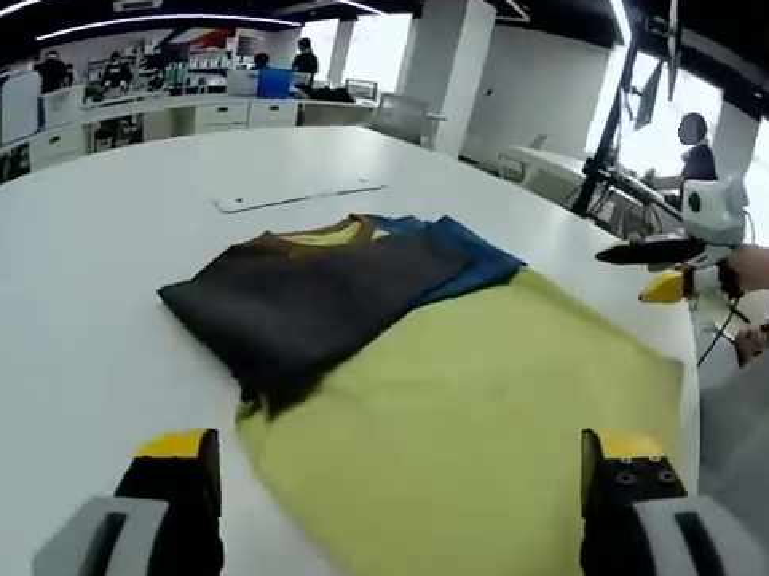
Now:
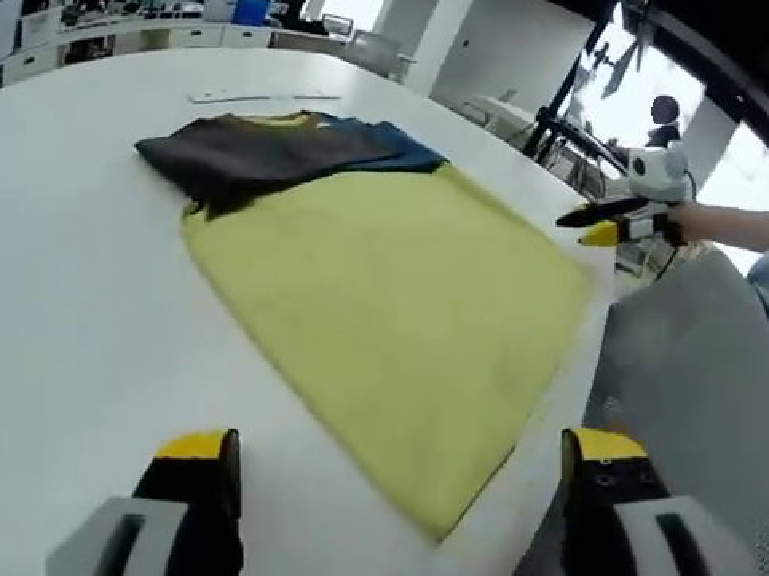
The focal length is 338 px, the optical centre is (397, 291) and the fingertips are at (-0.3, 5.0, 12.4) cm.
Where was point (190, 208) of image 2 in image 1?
[244, 409]
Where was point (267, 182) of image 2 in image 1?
[331, 358]
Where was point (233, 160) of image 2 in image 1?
[283, 321]
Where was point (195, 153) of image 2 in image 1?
[236, 314]
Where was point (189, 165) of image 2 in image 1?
[228, 336]
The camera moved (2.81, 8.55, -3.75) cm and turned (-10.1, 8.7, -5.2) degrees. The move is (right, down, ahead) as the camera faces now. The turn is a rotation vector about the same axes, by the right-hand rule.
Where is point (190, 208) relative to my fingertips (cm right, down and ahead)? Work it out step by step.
Match in image 1: (244, 409)
Lens distortion: too large to triangulate
Depth by eye ≈ 20.0 cm
Right of the camera ≈ -14.5 cm
Down from the camera ≈ -5.9 cm
From the fingertips = (right, down, depth) - fingertips = (-14.5, -5.9, 20.0) - (-0.3, 5.0, 12.4) = (-14.2, -10.9, 7.6) cm
Would closing now pinch that exact spot? no
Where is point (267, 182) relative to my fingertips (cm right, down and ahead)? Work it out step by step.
Match in image 1: (331, 358)
Lens distortion: too large to triangulate
Depth by eye ≈ 24.4 cm
Right of the camera ≈ -10.3 cm
Down from the camera ≈ -8.7 cm
From the fingertips = (right, down, depth) - fingertips = (-10.3, -8.7, 24.4) - (-0.3, 5.0, 12.4) = (-10.0, -13.7, 12.0) cm
Would closing now pinch that exact spot? no
